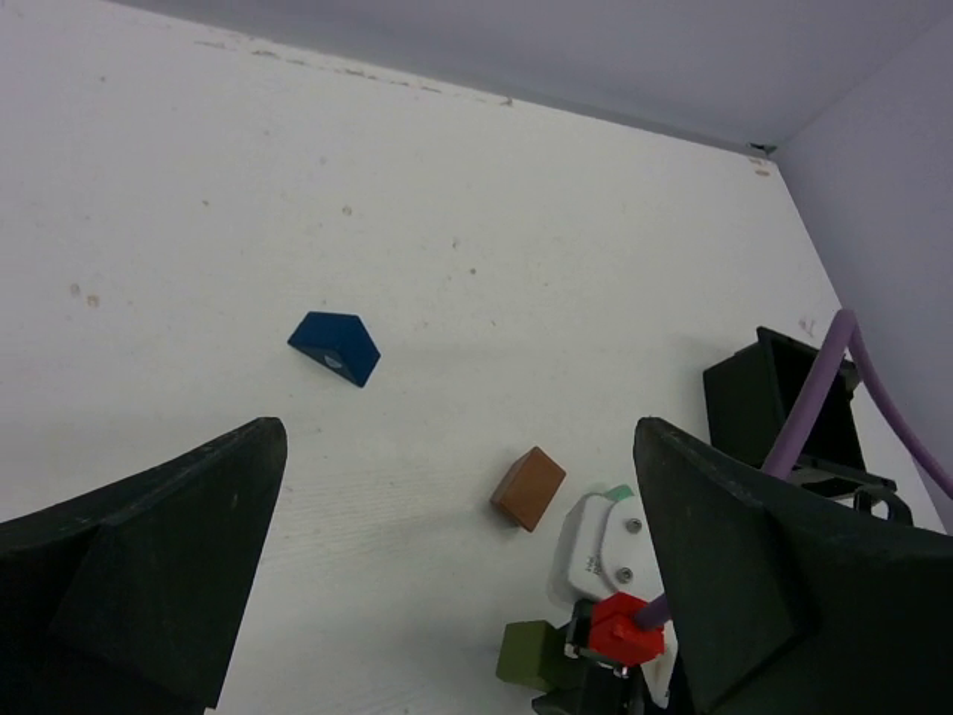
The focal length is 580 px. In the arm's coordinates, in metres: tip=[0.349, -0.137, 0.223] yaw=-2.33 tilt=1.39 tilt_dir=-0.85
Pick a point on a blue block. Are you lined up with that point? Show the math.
Blue block: pixel (332, 338)
Going straight down, the gripper lands at: (295, 586)
Offset right in the image ≈ -0.004 m
Offset up in the image ≈ 0.144 m
Image right, in the arm's axes = (cos(yaw), sin(yaw)) = (cos(-2.33), sin(-2.33)) = (-0.688, -0.725)
Image up, in the arm's axes = (-sin(yaw), cos(yaw)) = (0.725, -0.688)
Move = offset right × image right + offset up × image up = -0.004 × (-0.688, -0.725) + 0.144 × (0.725, -0.688) = (0.107, -0.096) m
Goal = tip + move = (0.349, -0.137) + (0.107, -0.096) = (0.456, -0.233) m
Length of the move = √(0.107² + (-0.096)²) = 0.144 m
Lined up (within 0.02 m)? 0.144 ≥ 0.02, so no
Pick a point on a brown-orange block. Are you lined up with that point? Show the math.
Brown-orange block: pixel (530, 483)
Going straight down, the gripper lands at: (295, 586)
Offset right in the image ≈ 0.141 m
Offset up in the image ≈ 0.071 m
Image right, in the arm's axes = (cos(yaw), sin(yaw)) = (cos(-2.33), sin(-2.33)) = (-0.688, -0.725)
Image up, in the arm's axes = (-sin(yaw), cos(yaw)) = (0.725, -0.688)
Move = offset right × image right + offset up × image up = 0.141 × (-0.688, -0.725) + 0.071 × (0.725, -0.688) = (-0.046, -0.151) m
Goal = tip + move = (0.349, -0.137) + (-0.046, -0.151) = (0.303, -0.288) m
Length of the move = √((-0.046)² + (-0.151)²) = 0.158 m
Lined up (within 0.02 m)? 0.158 ≥ 0.02, so no
